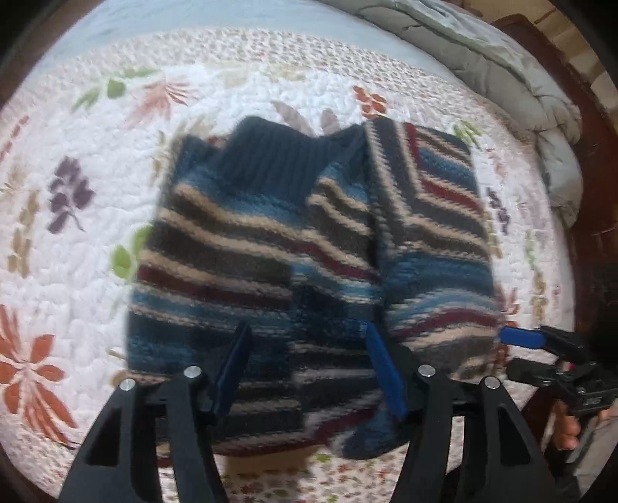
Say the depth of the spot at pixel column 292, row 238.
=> 6 inches
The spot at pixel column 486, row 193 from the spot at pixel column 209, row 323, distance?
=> 17 inches
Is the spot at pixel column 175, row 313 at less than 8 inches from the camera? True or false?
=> true
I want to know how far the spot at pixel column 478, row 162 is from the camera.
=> 13 inches
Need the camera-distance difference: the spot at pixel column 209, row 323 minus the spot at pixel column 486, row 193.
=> -7 inches
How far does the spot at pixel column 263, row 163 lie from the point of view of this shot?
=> 6 inches
